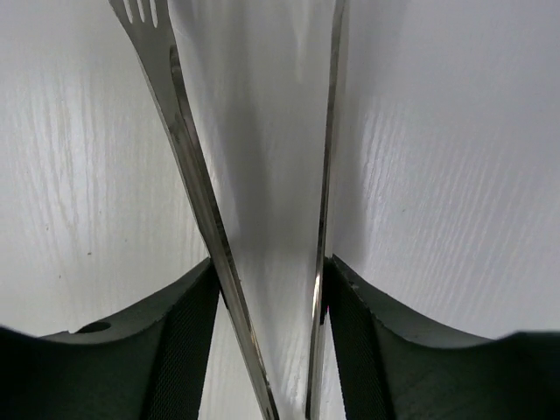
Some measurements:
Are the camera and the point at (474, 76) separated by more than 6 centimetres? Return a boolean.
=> true
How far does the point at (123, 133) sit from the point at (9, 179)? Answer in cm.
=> 5.5 centimetres
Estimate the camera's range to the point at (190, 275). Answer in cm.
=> 11.3 centimetres
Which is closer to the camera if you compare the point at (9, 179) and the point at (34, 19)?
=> the point at (34, 19)
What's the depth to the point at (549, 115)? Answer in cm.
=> 12.3 centimetres
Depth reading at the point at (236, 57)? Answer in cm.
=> 12.0 centimetres
